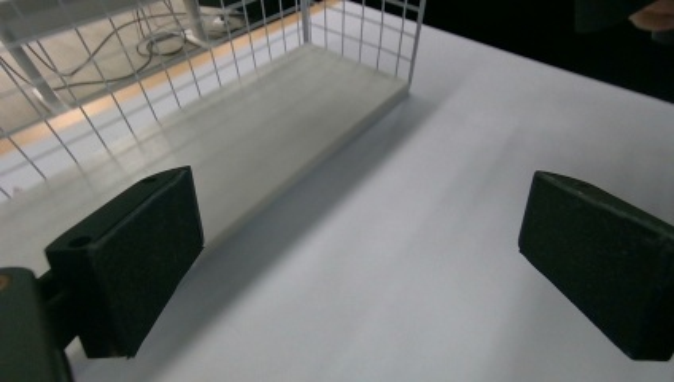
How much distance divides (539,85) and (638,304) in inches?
16.24

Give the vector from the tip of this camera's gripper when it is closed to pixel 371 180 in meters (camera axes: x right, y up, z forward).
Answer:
(0.019, 0.011, 0.186)

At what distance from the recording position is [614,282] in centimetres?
6.9

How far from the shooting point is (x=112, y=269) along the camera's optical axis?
6.1 centimetres

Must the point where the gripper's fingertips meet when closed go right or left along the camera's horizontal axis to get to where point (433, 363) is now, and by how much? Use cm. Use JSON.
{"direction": "right", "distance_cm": 4.6}

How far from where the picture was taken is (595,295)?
0.239 ft

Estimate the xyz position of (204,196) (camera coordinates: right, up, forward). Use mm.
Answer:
(-102, -4, 264)

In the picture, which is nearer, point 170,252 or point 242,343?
point 170,252

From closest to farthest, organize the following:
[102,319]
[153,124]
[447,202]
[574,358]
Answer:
[102,319] < [574,358] < [447,202] < [153,124]

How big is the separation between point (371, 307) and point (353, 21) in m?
0.425

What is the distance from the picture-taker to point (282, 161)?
0.291 metres

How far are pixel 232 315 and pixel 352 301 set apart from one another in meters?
0.076

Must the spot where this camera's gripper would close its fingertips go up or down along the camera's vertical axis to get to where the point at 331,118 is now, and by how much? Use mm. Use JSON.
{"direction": "up", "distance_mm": 71}

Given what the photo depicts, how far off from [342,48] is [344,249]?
261 mm

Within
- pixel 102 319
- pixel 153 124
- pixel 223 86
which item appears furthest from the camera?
pixel 223 86

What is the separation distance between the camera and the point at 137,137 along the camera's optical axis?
1.014ft

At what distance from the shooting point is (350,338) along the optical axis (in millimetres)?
210

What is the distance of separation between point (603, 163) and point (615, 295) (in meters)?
0.317

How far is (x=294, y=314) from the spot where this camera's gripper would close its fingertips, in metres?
0.137

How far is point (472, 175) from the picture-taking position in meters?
0.303

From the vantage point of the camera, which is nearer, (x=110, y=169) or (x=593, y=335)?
(x=593, y=335)

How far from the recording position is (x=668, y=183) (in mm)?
302

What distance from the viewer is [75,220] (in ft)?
0.812

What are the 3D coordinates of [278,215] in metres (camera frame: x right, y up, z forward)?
(-0.045, -0.019, 0.270)

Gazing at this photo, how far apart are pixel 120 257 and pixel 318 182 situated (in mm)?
234

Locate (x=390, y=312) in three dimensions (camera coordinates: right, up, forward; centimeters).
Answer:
(3.4, -7.8, 22.1)

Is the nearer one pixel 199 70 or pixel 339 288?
pixel 339 288
